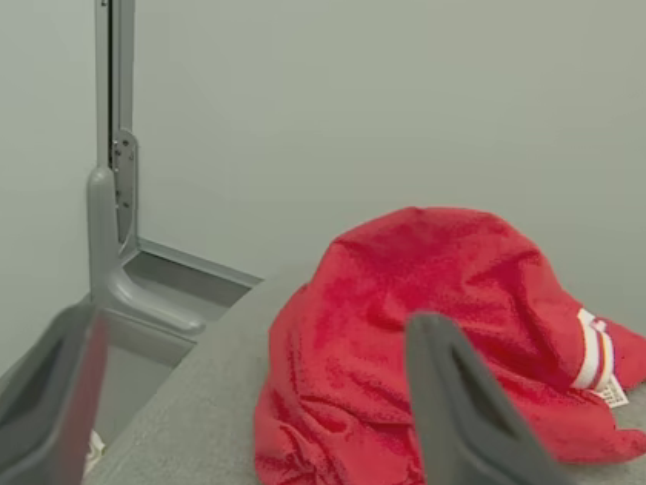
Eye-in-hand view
Depth reading at point (560, 319) (centimetres)? Leave out the unit.
=> 39.7
How far back from the lens is point (105, 228) (centimetres)? Leave out the unit.
=> 87.0
What's the depth to point (306, 100) (centimetres)? Leave out the unit.
=> 87.4
Answer this for the image: point (434, 122) closer to the camera than point (2, 6)? (Y/N)
=> N.
Could you work out the distance between point (306, 100) and point (14, 168) (centimetres)? Leave out the unit.
=> 34.0
Looking at this photo, is point (191, 171) farther from the camera than point (14, 168)? (Y/N)
=> Y.
Next, the distance between point (560, 319) and point (434, 122). (Unit: centimetres) Leave out the unit.
=> 47.7
